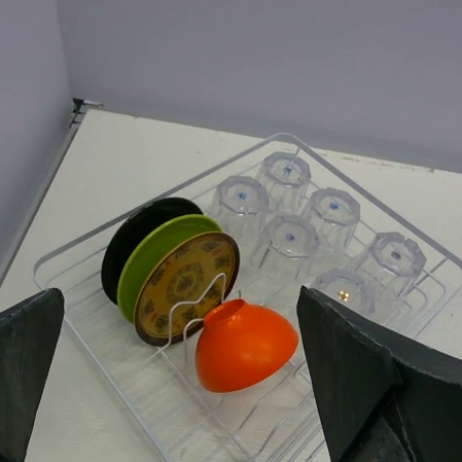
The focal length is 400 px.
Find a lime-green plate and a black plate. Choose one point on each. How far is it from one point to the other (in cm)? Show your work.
Lime-green plate: at (155, 257), depth ≈ 42.2 cm
Black plate: at (129, 244), depth ≈ 42.4 cm
Difference across the image ≈ 3.2 cm
Depth difference = 42.4 - 42.2 = 0.2 cm
Total distance = √(difference across the image² + depth difference²) = √(3.2² + 0.2²) = 3.2 cm
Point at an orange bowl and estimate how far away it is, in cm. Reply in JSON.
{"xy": [246, 346], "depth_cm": 37.8}
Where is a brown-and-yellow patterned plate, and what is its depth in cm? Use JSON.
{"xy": [188, 286], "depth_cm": 45.9}
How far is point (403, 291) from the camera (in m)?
0.479
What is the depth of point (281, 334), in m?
0.391
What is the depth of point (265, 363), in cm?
37.1
